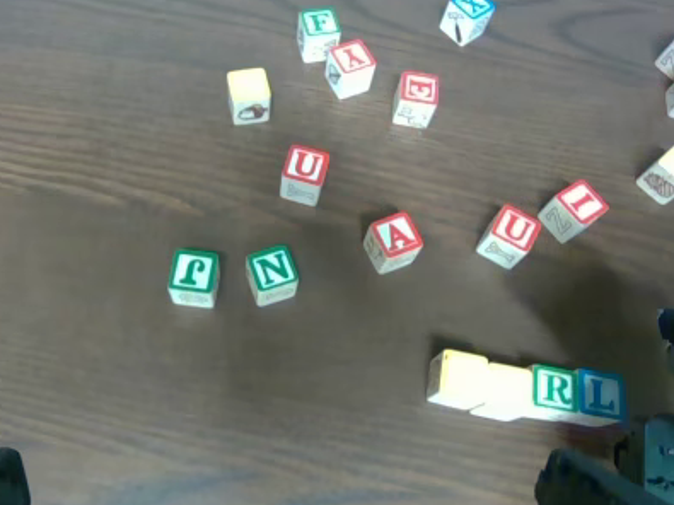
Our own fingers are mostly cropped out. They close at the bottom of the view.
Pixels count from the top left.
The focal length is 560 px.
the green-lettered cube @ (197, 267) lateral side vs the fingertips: left
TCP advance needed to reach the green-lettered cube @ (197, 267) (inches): 10.7
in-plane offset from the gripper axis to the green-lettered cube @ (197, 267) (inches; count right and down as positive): [-2.2, 3.2]
